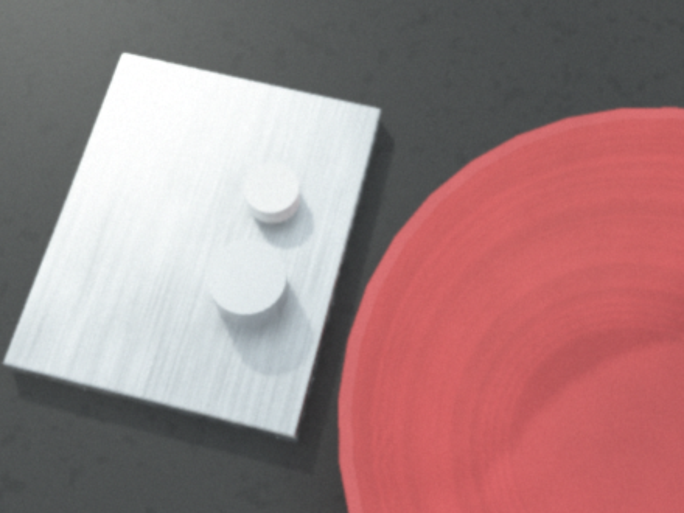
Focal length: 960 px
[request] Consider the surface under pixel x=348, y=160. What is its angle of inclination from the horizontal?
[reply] 0 deg
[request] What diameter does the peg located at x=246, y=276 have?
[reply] 2.2 cm
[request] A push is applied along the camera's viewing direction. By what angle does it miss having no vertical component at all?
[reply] 70 deg
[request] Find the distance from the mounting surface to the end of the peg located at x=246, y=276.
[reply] 1.4 cm
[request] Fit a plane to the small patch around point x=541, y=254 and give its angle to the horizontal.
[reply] 44 deg
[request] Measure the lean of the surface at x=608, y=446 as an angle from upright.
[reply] 90 deg
